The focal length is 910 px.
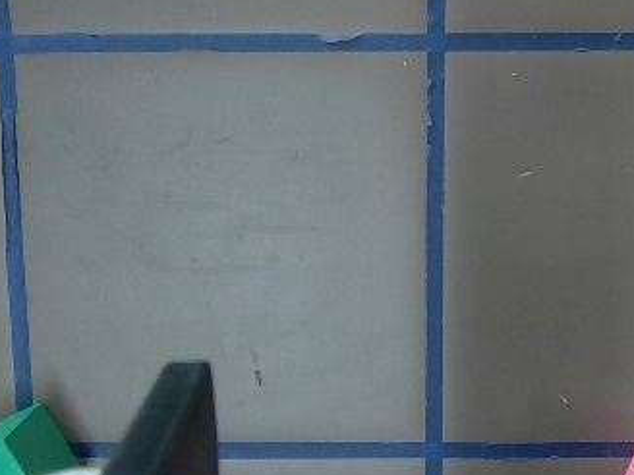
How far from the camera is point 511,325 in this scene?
0.510 meters

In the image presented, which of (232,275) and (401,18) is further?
(232,275)

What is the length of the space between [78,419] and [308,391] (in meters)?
0.135

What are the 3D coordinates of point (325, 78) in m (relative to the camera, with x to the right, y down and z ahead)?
(0.005, -0.087, 0.491)

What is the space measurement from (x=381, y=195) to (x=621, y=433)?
0.196 metres

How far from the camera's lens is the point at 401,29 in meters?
0.480

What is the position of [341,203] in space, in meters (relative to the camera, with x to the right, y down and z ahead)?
(0.014, -0.019, 0.505)

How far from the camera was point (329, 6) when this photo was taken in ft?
1.579

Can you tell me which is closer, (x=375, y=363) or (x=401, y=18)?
(x=401, y=18)

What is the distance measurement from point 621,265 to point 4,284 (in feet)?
1.141

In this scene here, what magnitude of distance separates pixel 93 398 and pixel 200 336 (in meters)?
0.073

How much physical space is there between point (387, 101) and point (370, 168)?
0.127 feet

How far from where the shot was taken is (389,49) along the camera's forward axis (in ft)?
1.584

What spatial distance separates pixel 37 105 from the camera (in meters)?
0.513

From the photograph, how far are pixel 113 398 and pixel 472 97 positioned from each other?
10.59 inches

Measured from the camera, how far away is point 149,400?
136 millimetres

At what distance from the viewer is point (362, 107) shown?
492 millimetres

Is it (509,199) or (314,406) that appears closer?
(509,199)

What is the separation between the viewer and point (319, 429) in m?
0.537

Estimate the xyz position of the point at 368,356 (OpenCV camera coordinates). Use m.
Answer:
(0.030, 0.068, 0.524)

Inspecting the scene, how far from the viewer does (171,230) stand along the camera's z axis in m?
0.520
